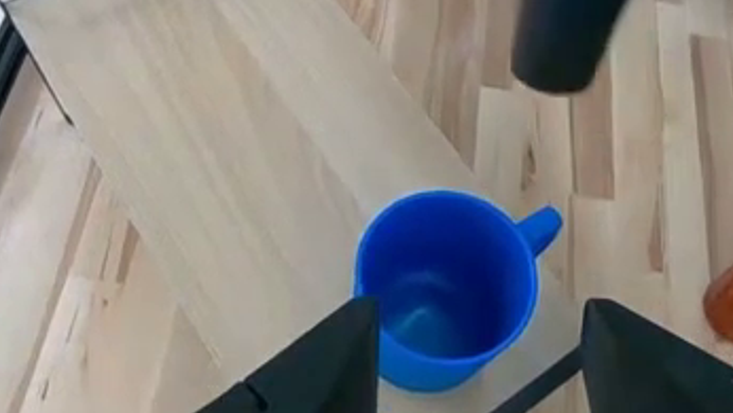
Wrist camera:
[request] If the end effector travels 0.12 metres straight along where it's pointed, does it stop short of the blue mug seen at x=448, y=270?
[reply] Yes.
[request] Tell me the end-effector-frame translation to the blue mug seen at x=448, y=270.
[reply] 0.001 metres to the left, 0.107 metres down and 0.257 metres forward.
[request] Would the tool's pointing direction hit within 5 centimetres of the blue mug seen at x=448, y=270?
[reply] No.
